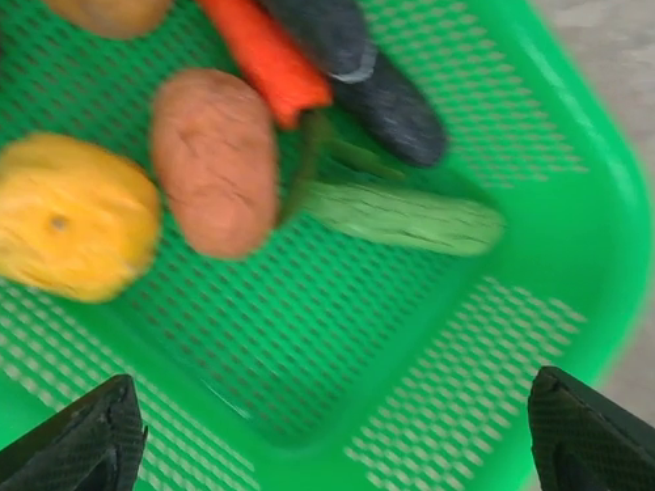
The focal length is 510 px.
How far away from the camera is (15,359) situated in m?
0.181

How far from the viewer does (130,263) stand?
204 mm

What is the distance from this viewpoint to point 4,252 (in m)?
0.183

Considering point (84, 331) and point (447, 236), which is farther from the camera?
point (447, 236)

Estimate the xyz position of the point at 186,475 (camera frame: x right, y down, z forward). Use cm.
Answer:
(-5.8, 9.5, 21.4)

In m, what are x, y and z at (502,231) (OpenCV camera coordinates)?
(0.105, -0.009, 0.306)

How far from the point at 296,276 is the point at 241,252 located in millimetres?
58

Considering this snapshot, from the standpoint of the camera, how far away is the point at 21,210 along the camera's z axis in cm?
18.1

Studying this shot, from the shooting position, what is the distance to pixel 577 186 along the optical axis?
0.259 meters

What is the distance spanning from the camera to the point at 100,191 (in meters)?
0.191

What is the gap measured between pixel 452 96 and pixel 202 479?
22.1 centimetres

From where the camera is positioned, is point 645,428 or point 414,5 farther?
point 414,5

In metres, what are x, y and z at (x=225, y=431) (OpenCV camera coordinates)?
(-0.053, 0.097, 0.270)

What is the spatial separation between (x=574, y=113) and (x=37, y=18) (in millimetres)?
256

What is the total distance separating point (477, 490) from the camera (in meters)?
0.231

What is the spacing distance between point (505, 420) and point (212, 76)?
208 millimetres

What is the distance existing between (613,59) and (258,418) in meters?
0.345

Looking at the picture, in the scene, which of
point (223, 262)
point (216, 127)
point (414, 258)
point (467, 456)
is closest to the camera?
point (216, 127)

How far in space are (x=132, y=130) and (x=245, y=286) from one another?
0.326 ft

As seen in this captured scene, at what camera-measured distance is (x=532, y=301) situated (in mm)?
281

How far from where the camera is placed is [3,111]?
23.4 cm

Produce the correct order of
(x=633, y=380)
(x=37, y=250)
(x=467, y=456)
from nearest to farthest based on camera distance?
1. (x=37, y=250)
2. (x=467, y=456)
3. (x=633, y=380)

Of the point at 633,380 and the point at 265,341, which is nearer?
the point at 265,341
